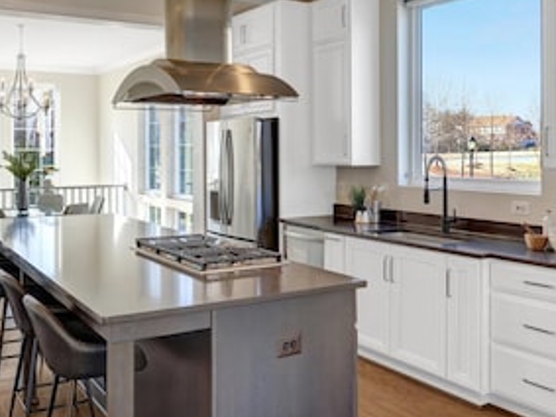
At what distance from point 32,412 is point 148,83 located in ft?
6.16

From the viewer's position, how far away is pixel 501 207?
4.12 m

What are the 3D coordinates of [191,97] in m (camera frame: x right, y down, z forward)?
(-0.47, -0.60, 3.27)

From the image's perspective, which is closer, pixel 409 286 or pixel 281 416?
pixel 281 416

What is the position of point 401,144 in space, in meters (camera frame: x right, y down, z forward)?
(0.92, -0.49, 4.76)

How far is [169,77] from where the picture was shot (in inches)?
111

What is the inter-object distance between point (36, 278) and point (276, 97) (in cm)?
145

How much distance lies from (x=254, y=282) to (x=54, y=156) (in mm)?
8593

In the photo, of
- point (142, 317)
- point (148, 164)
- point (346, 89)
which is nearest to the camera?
point (142, 317)

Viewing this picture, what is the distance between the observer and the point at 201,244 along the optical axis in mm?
3243

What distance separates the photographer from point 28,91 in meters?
8.64

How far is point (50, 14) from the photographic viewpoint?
4.88m

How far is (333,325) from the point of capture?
2.61m

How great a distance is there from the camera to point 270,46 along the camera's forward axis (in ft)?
16.5

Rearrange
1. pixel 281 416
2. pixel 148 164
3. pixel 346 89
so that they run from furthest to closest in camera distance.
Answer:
pixel 148 164, pixel 346 89, pixel 281 416

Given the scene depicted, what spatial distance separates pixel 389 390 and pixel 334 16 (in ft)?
9.08

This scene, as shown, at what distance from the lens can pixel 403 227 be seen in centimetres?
465

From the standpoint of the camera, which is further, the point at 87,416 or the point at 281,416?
the point at 87,416

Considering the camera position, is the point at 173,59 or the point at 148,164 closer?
the point at 173,59

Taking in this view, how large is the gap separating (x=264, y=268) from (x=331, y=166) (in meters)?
2.62

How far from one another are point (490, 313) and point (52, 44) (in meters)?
6.76

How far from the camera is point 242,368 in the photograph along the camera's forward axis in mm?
2362

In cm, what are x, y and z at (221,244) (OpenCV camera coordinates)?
(-31, 19, 327)
